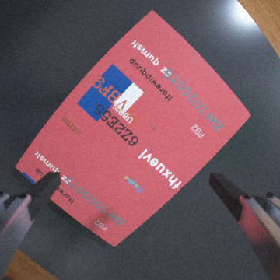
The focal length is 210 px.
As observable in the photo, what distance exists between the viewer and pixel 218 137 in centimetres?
22.6

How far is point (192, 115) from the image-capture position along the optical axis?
0.720 feet

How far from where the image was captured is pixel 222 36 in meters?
0.222

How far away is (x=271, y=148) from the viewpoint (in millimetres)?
256

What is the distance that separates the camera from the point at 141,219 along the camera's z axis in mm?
244

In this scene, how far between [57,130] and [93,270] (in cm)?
23.4

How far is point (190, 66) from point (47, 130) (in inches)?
6.78

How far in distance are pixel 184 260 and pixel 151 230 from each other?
0.292 feet

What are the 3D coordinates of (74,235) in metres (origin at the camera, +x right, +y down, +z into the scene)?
(-0.096, 0.138, 0.270)

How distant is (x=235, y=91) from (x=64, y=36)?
22.0cm

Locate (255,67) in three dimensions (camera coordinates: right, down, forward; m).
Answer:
(0.151, -0.095, 0.231)

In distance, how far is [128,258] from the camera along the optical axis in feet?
0.929

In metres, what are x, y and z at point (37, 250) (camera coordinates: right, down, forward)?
(-0.166, 0.178, 0.276)

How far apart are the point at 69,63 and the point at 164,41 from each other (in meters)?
0.111

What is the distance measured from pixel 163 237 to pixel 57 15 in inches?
12.95

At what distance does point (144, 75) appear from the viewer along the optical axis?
0.208 m

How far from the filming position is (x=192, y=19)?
8.51 inches

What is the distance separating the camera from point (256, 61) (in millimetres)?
230
